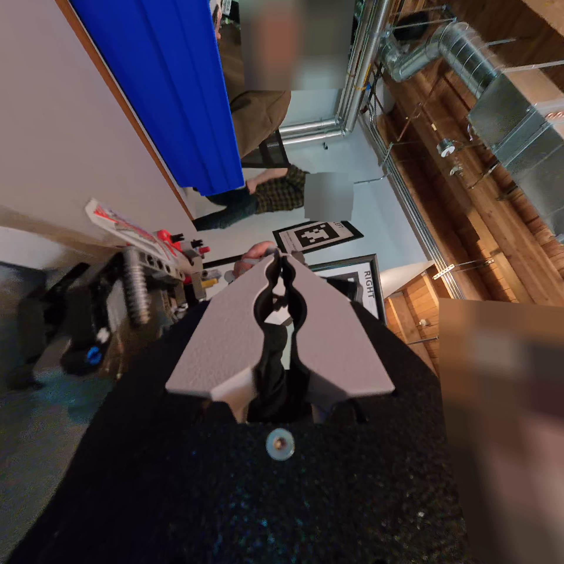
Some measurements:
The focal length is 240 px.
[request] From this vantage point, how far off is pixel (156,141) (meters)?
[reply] 0.299 m.
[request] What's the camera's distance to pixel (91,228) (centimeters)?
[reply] 15.2 cm.
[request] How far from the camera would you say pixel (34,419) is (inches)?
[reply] 3.8 in.
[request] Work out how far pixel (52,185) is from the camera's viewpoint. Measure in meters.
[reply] 0.129 m.
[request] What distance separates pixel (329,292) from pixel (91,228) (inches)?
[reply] 6.2 in.
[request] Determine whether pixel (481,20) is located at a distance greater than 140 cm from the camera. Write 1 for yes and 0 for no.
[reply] 1
